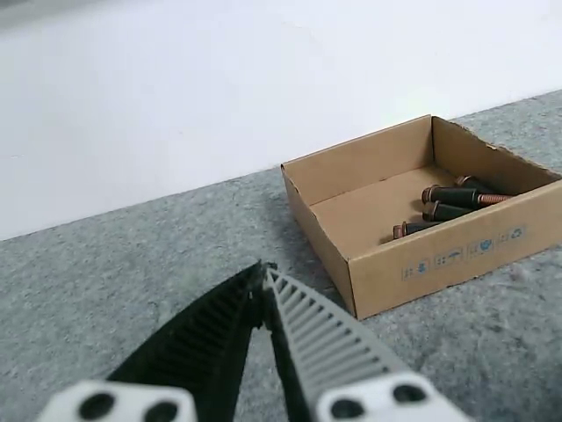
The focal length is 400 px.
The white wall at pixel (219, 88) vs the box at pixel (457, 265): is the first one nearer the camera? True or false?

false

From the viewpoint of this shot, is the point at (193, 251) under 82 centimeters away? True or false?

true

Ranking the point at (306, 209) and the point at (295, 136) by distance from the camera, which comes out farther? Answer in a sentence.

When the point at (306, 209) and the point at (295, 136) are compared by camera distance, the farther is the point at (295, 136).

hey which is further back, the point at (40, 15) or the point at (210, 367)
Answer in a sentence.

Of the two, the point at (40, 15) and the point at (210, 367), the farther is the point at (40, 15).

Would you say the point at (170, 361) or the point at (286, 187) is farther from the camera? Answer in a sentence.

Of the pair the point at (170, 361) and the point at (286, 187), the one farther out is the point at (286, 187).

Q: distance between the box at pixel (457, 265) and the white wall at pixel (219, 88)? Answer in a sentence.

Measured point to point, the box at pixel (457, 265) and the white wall at pixel (219, 88) are 28.8 centimeters apart.

